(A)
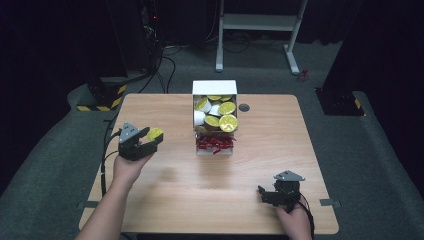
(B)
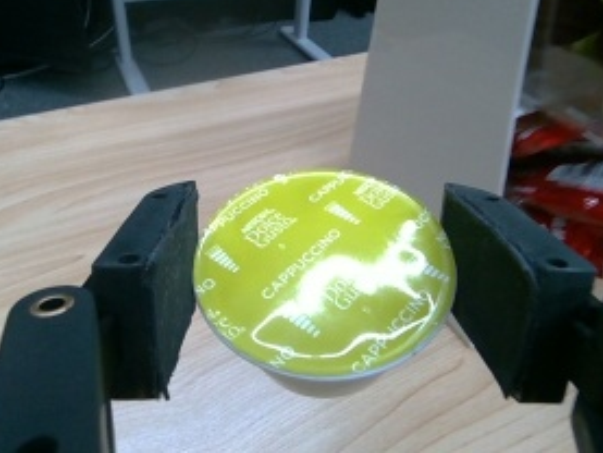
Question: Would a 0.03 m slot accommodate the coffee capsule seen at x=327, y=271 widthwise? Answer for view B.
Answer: No.

